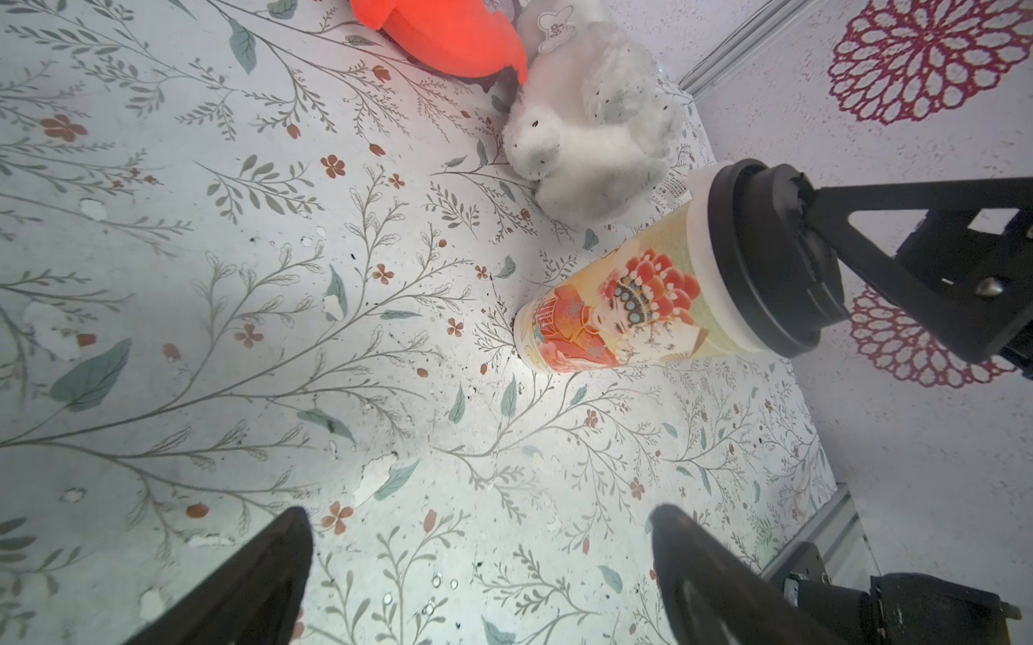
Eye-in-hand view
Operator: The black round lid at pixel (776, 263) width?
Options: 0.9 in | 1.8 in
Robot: 1.8 in
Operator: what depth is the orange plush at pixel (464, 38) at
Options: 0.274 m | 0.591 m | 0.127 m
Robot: 0.274 m
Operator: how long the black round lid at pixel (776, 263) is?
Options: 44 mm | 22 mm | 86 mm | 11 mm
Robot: 86 mm
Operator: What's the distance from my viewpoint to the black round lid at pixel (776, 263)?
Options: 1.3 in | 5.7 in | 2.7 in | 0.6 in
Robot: 5.7 in
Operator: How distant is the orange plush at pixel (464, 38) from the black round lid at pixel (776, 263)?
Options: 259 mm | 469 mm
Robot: 259 mm
